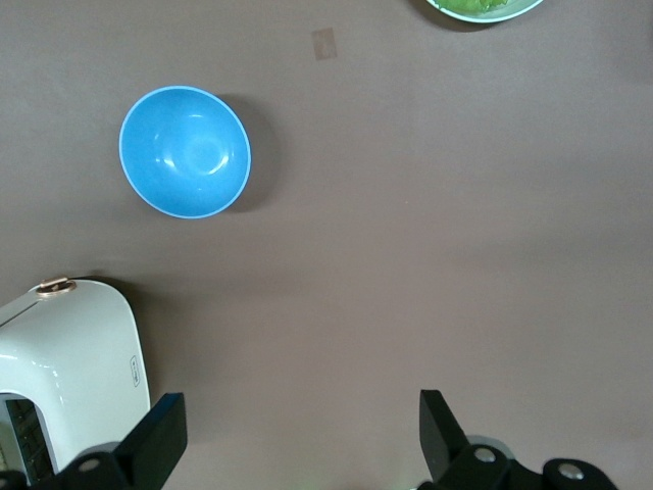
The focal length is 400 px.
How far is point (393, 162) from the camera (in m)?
0.467
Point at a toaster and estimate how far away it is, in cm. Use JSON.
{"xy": [73, 380], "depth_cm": 39.0}
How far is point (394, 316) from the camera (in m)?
0.526
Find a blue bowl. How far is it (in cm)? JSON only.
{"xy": [185, 143], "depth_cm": 44.5}
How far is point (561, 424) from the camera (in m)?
0.586
